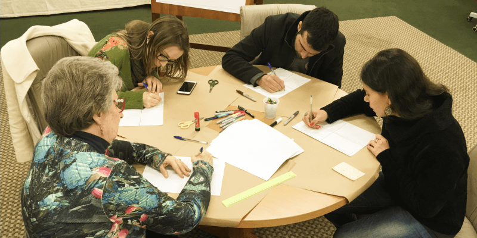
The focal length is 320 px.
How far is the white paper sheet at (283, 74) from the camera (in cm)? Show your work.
Edge pixels: (243, 85), (310, 79)
Actual span ≈ 39.7 cm
Span in pixels = √((310 - 243)² + (85 - 79)²) = 67 px
Depth = focal length · actual span / span in pixels = 320 · 39.7 / 67 = 189.6 cm
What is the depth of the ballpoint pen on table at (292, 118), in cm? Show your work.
Edge pixels: (283, 125), (299, 111)
Actual span ≈ 10.3 cm
Span in pixels = √((299 - 283)² + (125 - 111)²) = 21 px
Depth = focal length · actual span / span in pixels = 320 · 10.3 / 21 = 157.0 cm
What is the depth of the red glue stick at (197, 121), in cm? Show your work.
Edge pixels: (196, 111), (197, 131)
Actual span ≈ 8.8 cm
Span in pixels = √((197 - 196)² + (131 - 111)²) = 20 px
Depth = focal length · actual span / span in pixels = 320 · 8.8 / 20 = 140.8 cm
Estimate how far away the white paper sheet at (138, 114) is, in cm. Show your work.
Edge pixels: (122, 112), (163, 112)
Actual span ≈ 19.8 cm
Span in pixels = 163 - 122 = 41 px
Depth = focal length · actual span / span in pixels = 320 · 19.8 / 41 = 154.5 cm
